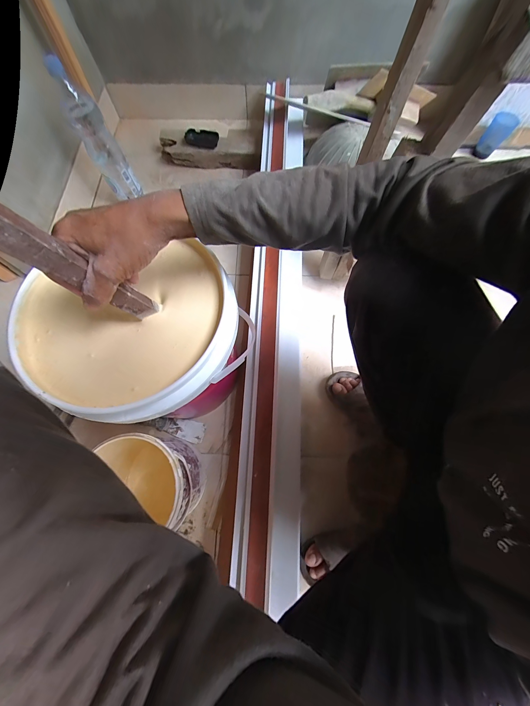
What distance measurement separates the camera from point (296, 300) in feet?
2.308

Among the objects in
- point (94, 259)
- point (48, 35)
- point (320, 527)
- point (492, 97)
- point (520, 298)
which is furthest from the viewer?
point (48, 35)

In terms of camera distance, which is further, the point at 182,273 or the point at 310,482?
the point at 310,482

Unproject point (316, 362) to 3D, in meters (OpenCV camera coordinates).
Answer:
(0.132, 0.025, 0.659)

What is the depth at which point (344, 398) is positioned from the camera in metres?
0.582

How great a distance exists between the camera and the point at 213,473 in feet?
1.893

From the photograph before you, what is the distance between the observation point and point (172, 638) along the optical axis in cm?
11.4

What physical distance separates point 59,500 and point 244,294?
70.4 cm

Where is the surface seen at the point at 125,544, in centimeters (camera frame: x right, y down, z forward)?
(-6.6, 9.1, 12.1)

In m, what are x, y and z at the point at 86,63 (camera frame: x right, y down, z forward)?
(-0.576, -0.935, 0.824)

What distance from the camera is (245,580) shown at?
0.441 meters

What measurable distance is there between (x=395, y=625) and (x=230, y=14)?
1380mm

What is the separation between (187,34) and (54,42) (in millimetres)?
354

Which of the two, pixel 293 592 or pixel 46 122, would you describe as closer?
pixel 293 592

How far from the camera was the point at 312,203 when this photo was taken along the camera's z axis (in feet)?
0.826

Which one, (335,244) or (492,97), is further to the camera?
(492,97)

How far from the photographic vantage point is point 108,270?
23.9 cm

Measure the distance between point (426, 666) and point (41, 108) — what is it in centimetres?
126.3

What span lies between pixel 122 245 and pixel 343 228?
0.715 feet

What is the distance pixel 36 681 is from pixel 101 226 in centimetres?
27.0

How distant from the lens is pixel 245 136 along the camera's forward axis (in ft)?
2.621

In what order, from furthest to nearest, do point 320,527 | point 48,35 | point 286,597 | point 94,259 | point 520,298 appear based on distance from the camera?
point 48,35, point 320,527, point 286,597, point 94,259, point 520,298

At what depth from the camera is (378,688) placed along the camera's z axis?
0.236 metres
